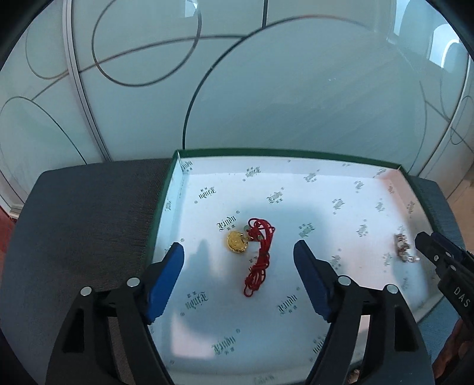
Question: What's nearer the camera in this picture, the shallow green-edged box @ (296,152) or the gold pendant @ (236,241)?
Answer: The gold pendant

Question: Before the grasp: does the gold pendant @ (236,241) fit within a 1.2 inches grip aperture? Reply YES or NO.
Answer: YES

